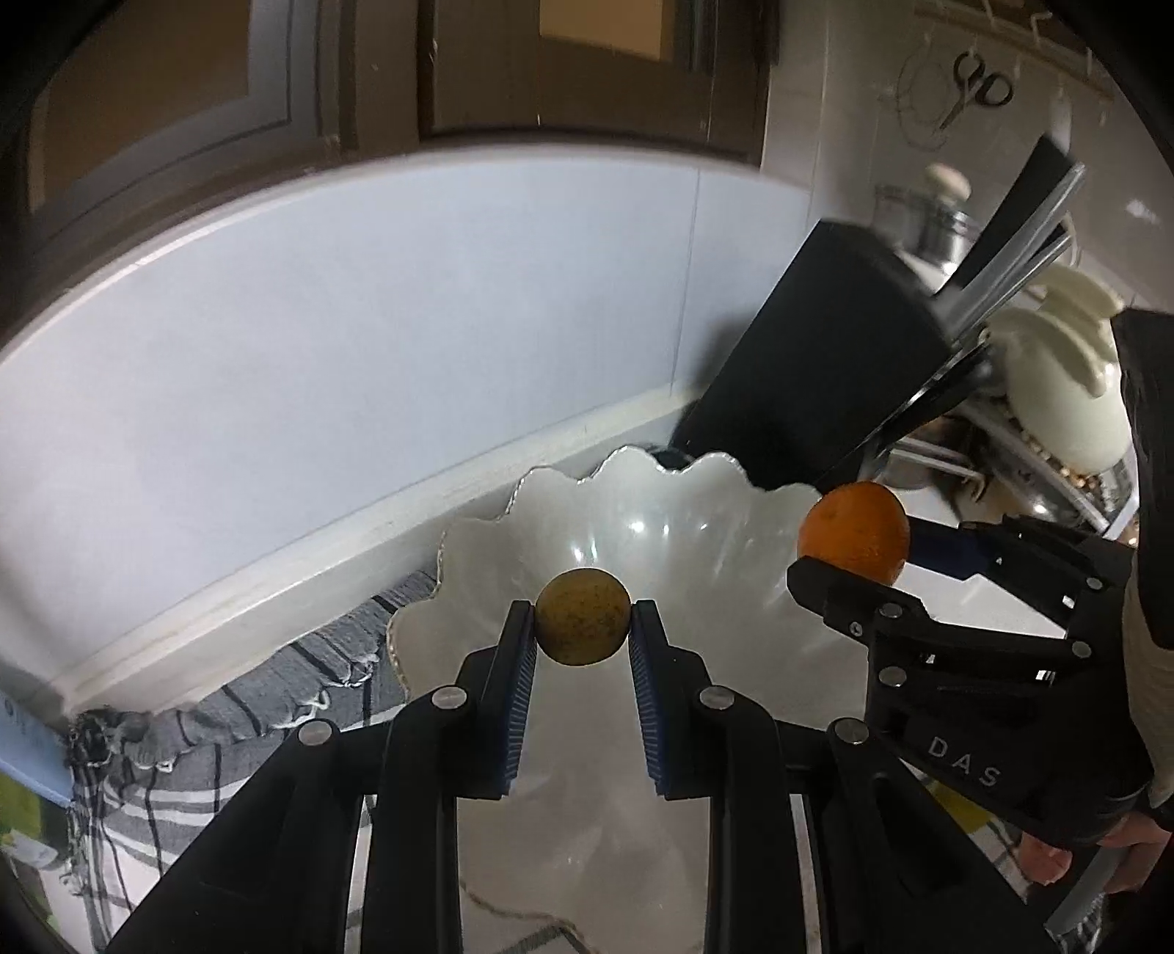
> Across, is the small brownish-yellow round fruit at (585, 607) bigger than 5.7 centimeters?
Nope.
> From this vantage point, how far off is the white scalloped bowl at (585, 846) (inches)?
About 7 inches.
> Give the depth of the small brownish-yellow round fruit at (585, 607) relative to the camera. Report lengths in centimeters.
About 11 centimeters.
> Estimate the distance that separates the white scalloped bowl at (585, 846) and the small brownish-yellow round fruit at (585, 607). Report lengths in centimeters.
About 15 centimeters.
